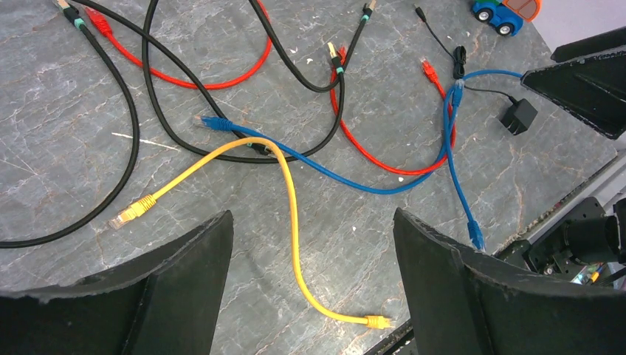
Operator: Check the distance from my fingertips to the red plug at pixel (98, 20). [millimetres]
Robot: 377 mm.
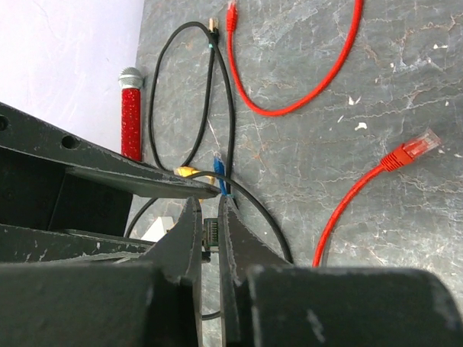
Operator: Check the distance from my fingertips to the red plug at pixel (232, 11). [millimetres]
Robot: 355 mm.
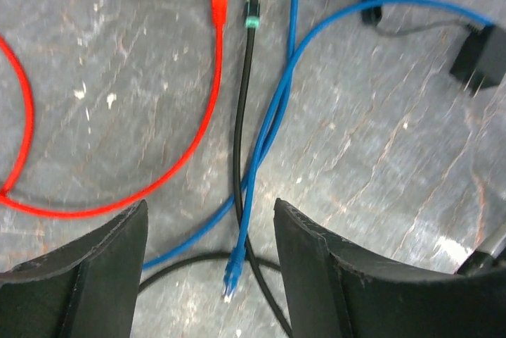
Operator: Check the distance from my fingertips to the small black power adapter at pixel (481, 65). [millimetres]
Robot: 304 mm.
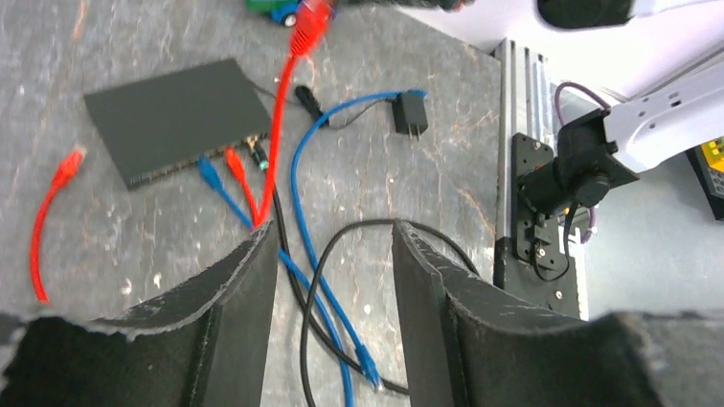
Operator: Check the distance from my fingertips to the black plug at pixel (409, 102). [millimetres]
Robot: 416 mm.
